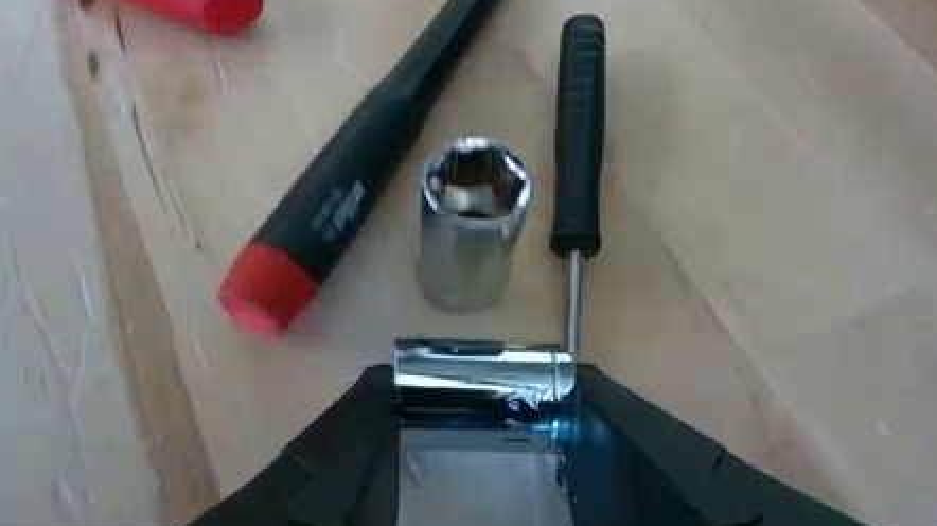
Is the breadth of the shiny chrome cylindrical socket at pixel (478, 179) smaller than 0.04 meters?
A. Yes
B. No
A
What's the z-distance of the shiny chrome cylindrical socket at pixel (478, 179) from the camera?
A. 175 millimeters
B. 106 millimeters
B
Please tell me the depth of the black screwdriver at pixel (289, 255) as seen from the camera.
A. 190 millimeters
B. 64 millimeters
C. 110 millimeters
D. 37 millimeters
C
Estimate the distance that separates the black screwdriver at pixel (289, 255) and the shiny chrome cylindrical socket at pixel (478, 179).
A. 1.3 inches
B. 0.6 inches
A
